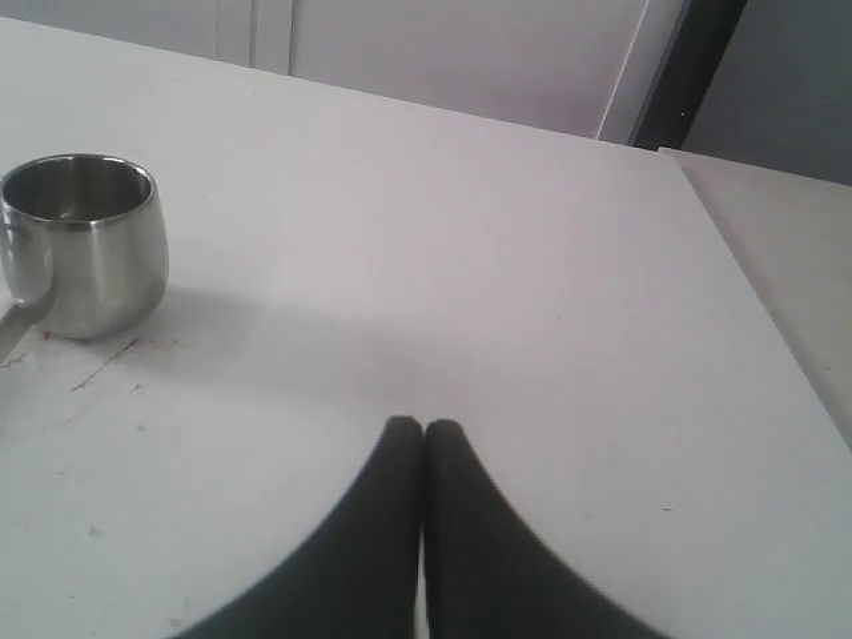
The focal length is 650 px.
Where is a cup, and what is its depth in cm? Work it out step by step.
Position in the image: (87, 245)
Edge pixels: (83, 155), (83, 338)
Size in the image = 338 - 155 = 183 px
Physical size: about 9.8 cm
Depth = focal length * physical size / size in the image = 650 * 9.8 / 183 = 34.8 cm
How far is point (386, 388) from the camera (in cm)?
37.4
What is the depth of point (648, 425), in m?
0.385
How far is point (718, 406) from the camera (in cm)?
40.8
